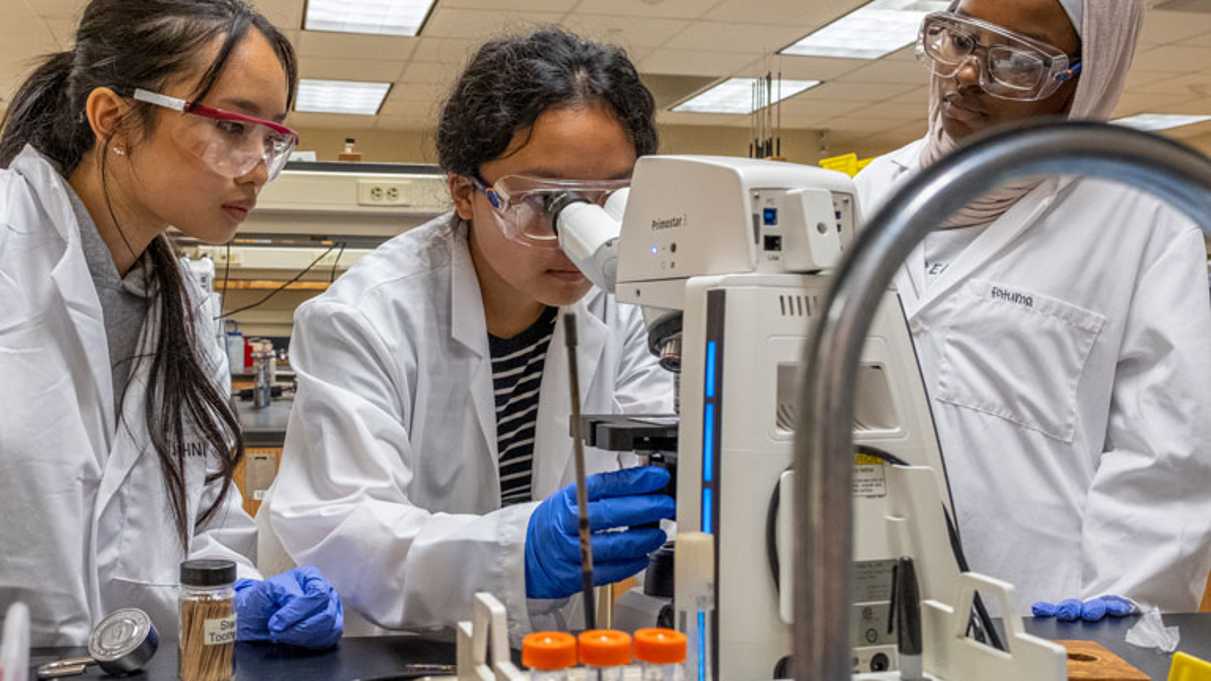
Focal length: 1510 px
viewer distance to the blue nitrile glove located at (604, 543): 45.3 in
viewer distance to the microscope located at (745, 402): 38.6 in
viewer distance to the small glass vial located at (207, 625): 42.7 in
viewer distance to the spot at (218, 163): 60.0 in
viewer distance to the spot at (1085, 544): 60.1 in
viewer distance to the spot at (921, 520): 38.5 in
